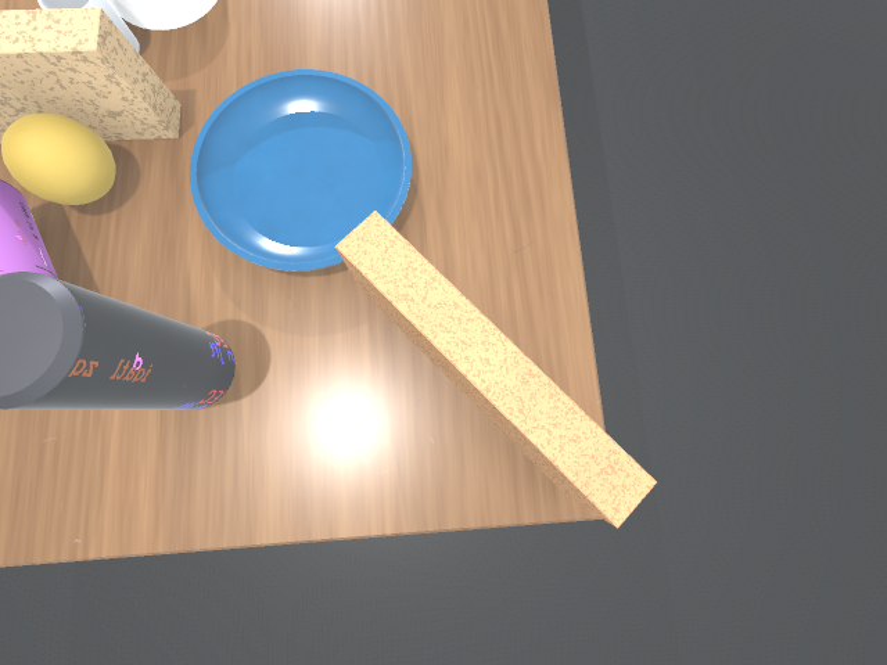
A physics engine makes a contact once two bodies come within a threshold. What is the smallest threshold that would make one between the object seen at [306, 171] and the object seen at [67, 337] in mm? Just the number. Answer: 53
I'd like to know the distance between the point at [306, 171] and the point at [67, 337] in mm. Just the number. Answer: 201
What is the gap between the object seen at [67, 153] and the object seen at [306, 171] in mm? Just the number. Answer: 51
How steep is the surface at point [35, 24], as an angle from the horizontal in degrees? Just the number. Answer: 0
